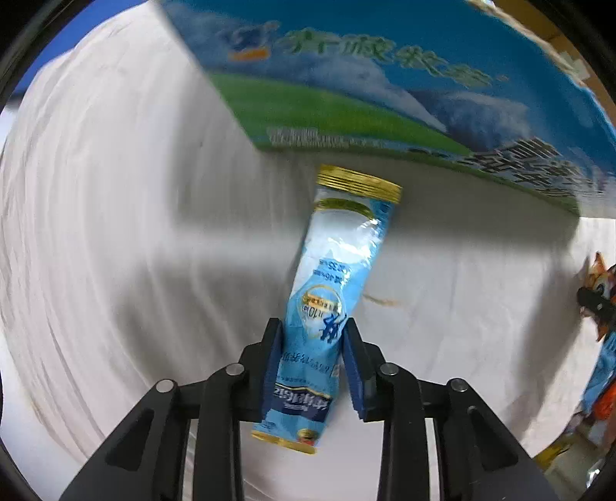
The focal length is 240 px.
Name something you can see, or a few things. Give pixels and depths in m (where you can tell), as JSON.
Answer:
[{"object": "tall blue-and-green printed cardboard box", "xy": [385, 89]}, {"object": "white tablecloth", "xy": [115, 231], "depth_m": 0.107}]

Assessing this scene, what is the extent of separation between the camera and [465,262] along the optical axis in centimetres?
11.0

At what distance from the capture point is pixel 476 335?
111 millimetres

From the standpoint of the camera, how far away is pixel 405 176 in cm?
11.0

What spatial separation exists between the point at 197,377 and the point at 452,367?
0.151 meters

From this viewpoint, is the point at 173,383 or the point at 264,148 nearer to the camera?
the point at 173,383

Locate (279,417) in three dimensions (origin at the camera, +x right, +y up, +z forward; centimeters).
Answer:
(-1.4, -8.2, 9.5)

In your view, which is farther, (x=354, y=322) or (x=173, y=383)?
(x=354, y=322)

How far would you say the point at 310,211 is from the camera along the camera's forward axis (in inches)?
4.30

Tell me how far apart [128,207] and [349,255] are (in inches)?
4.91

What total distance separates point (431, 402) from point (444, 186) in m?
0.104

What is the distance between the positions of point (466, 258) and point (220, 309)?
0.437ft

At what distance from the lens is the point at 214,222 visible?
10.8 centimetres

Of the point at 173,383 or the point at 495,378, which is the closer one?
the point at 173,383

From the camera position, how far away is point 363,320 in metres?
0.110

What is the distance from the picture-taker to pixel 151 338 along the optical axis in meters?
0.108

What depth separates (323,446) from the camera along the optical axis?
111 millimetres

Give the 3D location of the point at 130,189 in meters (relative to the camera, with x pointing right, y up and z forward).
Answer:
(-0.103, 0.037, 0.106)
